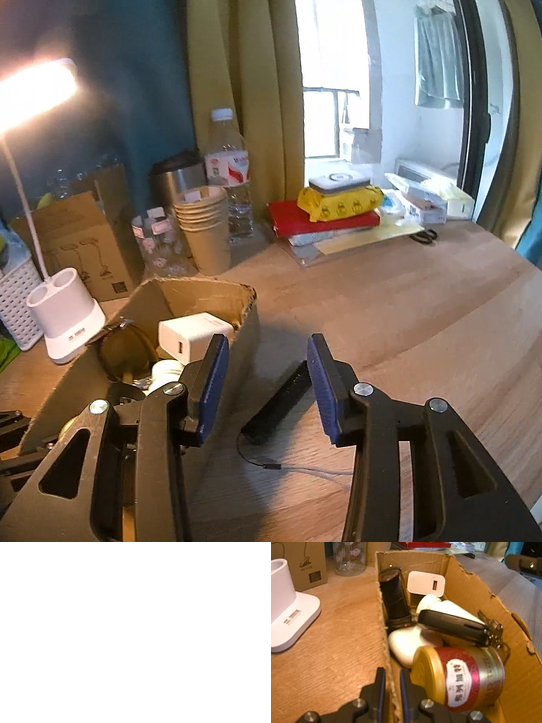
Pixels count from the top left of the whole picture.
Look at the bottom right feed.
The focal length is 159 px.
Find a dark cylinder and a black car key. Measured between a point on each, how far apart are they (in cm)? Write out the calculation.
Dark cylinder: pixel (394, 596), depth ≈ 14.1 cm
Black car key: pixel (454, 627), depth ≈ 12.1 cm
Difference in the image plane ≈ 5.5 cm
Depth difference = 14.1 - 12.1 = 2.0 cm
Distance = sqrt(difference in the image plane^2 + depth difference^2) = sqrt(5.5^2 + 2.0^2) = 5.9 cm
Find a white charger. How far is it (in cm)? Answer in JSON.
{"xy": [425, 584], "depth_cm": 18.9}
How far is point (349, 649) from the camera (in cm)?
16.7
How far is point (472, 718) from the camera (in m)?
0.062
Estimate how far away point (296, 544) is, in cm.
18.0
